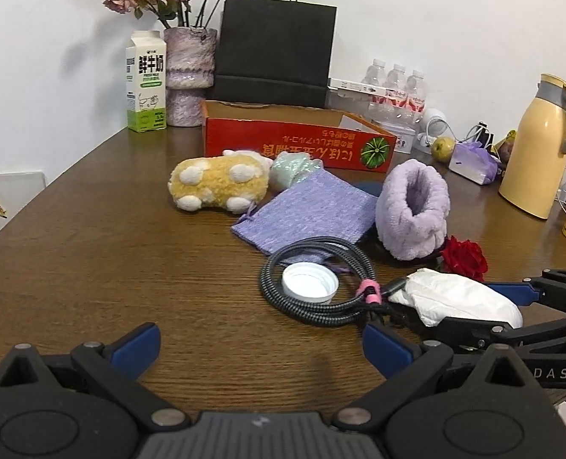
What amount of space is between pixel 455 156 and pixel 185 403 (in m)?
0.747

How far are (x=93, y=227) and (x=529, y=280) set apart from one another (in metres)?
0.399

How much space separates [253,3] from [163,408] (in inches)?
29.55

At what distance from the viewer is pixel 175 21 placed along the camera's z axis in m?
0.606

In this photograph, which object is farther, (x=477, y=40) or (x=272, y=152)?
(x=477, y=40)

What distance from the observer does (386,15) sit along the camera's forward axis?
687 millimetres

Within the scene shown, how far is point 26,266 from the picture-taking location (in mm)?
213

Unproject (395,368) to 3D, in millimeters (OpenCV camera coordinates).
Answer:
(43, 51, 106)

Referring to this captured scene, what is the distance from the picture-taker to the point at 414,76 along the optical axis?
0.757 metres

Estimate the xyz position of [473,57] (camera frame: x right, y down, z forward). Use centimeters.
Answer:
(59.7, -53.9, 74.8)

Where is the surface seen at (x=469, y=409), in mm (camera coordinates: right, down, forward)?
(42, 39, 53)

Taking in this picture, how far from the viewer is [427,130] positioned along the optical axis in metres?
0.802

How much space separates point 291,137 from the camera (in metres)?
0.478

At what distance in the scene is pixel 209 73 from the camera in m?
0.642

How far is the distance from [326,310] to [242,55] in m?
0.618

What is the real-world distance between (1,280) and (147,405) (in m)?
0.249

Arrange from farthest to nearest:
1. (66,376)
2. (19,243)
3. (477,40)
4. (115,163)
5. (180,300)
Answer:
(477,40), (115,163), (19,243), (180,300), (66,376)

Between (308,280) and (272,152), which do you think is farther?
(272,152)

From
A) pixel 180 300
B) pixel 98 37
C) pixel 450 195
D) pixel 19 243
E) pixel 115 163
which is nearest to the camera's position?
pixel 180 300

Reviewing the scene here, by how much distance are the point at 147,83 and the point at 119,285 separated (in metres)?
0.539

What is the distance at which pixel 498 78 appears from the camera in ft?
2.563

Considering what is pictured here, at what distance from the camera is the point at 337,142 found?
499 mm

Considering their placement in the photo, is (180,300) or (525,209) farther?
(525,209)
